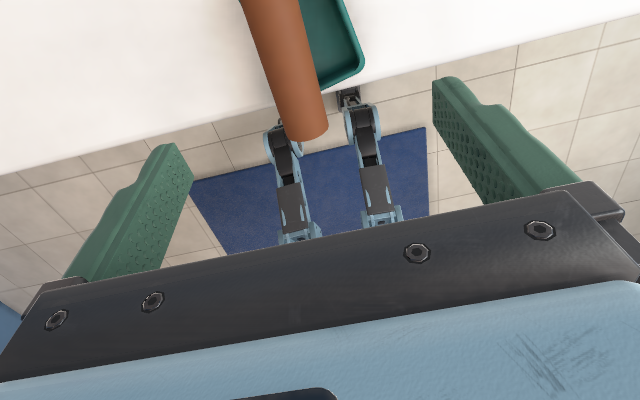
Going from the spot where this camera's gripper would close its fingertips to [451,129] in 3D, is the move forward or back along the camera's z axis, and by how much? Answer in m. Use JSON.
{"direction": "back", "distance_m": 0.025}

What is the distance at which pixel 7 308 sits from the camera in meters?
2.078

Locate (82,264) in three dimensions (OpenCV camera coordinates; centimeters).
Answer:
(-6.9, 1.9, 9.9)

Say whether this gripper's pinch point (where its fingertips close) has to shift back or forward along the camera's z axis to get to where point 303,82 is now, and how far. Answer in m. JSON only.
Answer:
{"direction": "forward", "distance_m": 0.144}

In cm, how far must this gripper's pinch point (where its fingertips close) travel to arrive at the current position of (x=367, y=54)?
23.8

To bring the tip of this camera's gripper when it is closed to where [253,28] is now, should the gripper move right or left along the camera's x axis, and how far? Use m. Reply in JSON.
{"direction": "left", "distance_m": 0.045}

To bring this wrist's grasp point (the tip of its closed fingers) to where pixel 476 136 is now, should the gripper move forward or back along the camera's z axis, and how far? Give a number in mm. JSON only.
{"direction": "back", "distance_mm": 46}

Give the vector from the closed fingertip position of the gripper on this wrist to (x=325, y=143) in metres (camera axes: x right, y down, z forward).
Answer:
(0.031, -0.214, 1.323)

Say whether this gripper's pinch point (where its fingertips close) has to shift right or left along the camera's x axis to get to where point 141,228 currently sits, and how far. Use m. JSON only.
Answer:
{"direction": "left", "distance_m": 0.053}

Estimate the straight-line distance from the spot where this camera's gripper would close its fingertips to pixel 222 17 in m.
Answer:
0.236

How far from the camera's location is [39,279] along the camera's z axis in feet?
6.365

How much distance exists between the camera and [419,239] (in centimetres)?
6.2

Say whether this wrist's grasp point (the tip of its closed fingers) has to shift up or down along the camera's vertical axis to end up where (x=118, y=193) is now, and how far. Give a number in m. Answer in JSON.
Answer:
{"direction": "down", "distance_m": 0.027}

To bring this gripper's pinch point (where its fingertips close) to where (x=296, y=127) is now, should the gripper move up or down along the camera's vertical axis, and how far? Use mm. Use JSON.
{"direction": "up", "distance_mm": 38}

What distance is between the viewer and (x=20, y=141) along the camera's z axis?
0.389 meters

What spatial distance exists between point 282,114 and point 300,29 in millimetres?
74

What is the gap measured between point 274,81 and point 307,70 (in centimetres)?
3.0

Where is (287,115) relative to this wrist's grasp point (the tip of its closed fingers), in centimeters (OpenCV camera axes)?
(-2.3, -4.8, 16.4)

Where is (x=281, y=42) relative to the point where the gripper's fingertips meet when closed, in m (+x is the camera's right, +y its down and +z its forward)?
(-0.023, -0.094, 0.120)

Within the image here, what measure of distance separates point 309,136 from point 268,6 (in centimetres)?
11.3
